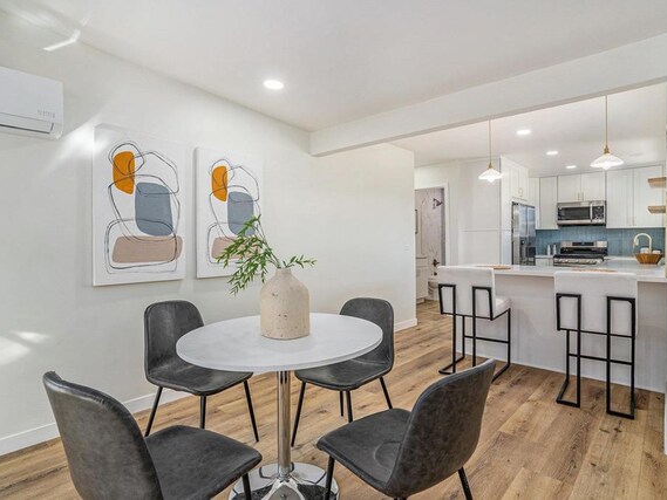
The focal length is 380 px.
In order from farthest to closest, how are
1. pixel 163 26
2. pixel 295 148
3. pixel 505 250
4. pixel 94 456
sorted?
pixel 505 250
pixel 295 148
pixel 163 26
pixel 94 456

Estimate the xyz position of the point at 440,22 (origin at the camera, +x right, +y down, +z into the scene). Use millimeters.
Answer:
(595, -1267, 2093)

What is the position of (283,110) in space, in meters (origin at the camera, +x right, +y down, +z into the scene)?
(-0.46, -1.27, 3.44)

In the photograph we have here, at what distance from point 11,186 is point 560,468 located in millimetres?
3396

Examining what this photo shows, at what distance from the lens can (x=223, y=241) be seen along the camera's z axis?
3.12 metres

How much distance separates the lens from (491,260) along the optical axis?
5.84m

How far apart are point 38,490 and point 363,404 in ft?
6.34

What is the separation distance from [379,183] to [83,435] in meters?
4.28

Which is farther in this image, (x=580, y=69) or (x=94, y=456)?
(x=580, y=69)

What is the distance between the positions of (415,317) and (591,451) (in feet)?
10.7

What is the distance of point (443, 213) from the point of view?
6.53 metres

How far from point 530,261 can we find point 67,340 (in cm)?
678

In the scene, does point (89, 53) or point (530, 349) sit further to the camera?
point (530, 349)

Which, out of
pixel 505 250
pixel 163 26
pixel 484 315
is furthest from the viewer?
pixel 505 250

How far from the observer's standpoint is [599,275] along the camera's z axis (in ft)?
8.68

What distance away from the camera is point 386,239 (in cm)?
497

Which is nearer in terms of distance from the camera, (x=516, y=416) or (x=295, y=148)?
(x=516, y=416)

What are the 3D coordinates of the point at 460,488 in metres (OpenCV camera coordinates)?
(0.63, 1.18, 1.86)

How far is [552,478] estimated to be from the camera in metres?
1.92

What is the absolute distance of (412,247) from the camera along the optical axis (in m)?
5.42

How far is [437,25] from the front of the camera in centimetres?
211

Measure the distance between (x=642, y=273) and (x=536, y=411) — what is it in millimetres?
1434

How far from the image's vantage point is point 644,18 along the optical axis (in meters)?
2.02
